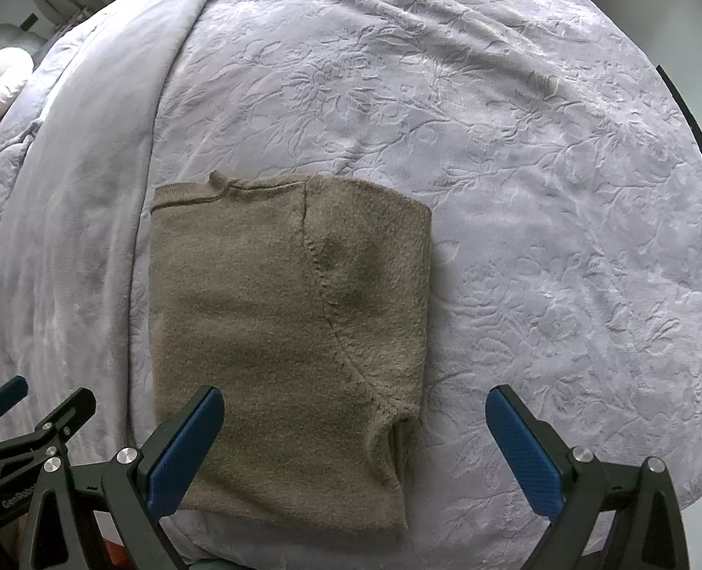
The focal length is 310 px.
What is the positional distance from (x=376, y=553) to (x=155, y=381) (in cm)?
22.5

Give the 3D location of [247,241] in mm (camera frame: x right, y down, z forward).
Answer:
(-78, -33, 225)

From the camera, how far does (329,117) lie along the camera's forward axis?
269mm

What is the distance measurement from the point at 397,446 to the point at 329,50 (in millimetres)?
396

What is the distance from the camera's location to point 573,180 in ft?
0.76

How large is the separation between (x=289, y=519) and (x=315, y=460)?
53 millimetres

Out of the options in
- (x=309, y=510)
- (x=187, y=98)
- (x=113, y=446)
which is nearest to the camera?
(x=309, y=510)

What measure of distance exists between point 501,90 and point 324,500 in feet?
1.30

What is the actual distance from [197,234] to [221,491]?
20.1 cm

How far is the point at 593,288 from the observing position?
21.4 cm

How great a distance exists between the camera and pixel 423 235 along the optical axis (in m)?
0.21

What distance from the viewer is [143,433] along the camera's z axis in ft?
0.77

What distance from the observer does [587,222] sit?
221 millimetres

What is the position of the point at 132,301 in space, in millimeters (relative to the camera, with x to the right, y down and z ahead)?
(-222, 14, 261)

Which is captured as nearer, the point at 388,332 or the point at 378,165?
the point at 388,332

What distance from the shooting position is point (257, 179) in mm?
245

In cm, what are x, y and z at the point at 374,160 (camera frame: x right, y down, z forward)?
(2.0, -10.9, 25.7)

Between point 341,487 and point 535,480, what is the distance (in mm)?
156

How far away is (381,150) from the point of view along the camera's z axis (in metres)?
0.26

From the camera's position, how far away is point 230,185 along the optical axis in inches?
9.67

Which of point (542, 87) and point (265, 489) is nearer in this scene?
point (265, 489)

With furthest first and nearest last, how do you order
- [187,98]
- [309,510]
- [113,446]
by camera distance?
[187,98]
[113,446]
[309,510]
